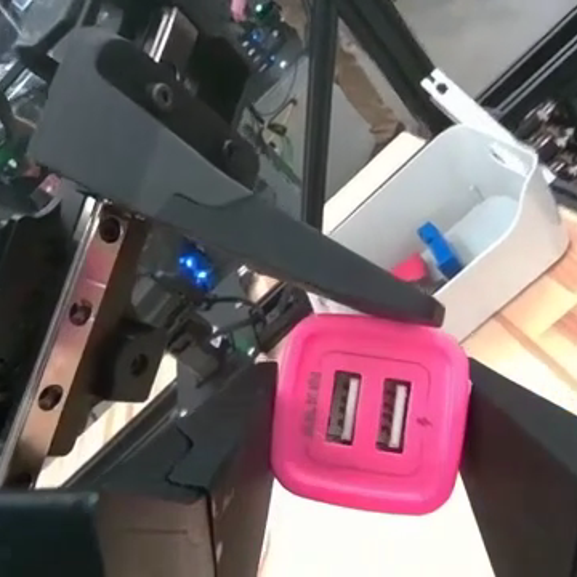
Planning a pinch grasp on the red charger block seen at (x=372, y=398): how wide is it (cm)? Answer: 3.3 cm
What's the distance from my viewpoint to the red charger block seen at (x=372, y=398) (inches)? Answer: 3.6 in
